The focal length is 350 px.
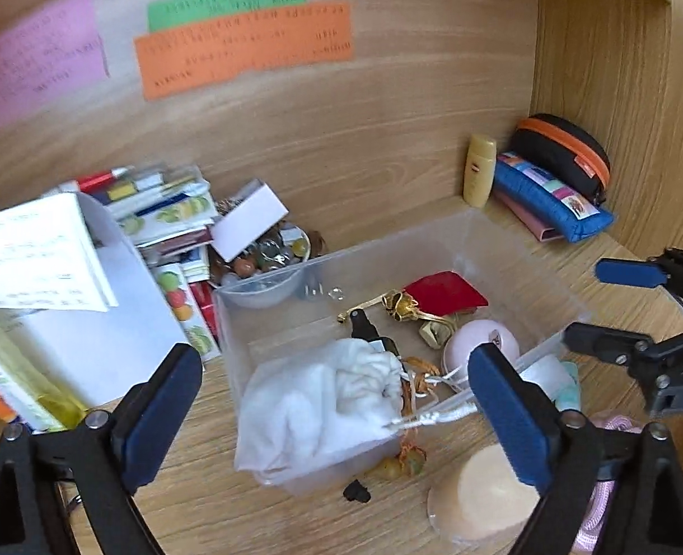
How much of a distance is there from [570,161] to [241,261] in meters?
0.413

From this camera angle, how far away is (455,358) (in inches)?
9.54

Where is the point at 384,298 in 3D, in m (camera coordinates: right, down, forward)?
(0.040, 0.020, 0.321)

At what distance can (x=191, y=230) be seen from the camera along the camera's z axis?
22.5cm

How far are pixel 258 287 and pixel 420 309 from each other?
0.139 meters

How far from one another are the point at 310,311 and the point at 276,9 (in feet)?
0.956

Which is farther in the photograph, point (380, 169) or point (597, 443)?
point (380, 169)

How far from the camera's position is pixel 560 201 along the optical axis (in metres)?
0.354

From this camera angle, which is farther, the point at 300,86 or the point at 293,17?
the point at 300,86

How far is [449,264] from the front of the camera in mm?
357

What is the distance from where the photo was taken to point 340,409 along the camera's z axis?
164 mm

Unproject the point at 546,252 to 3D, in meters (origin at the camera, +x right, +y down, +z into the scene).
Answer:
(0.261, -0.027, 0.382)

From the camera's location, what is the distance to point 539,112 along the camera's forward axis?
431mm

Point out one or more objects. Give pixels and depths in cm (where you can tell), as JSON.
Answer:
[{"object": "pink round case", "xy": [471, 335], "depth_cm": 24.5}, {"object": "wooden desk", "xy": [280, 523], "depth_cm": 19.5}, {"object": "dark bottle", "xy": [370, 332]}, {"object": "clear plastic bin", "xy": [448, 240]}, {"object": "white drawstring pouch", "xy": [319, 405], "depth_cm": 16.9}, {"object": "red pouch", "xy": [445, 294], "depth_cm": 30.5}]

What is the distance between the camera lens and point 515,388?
84 mm

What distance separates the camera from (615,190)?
36.1 cm

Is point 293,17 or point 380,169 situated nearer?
point 293,17

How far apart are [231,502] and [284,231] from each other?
9.87 inches
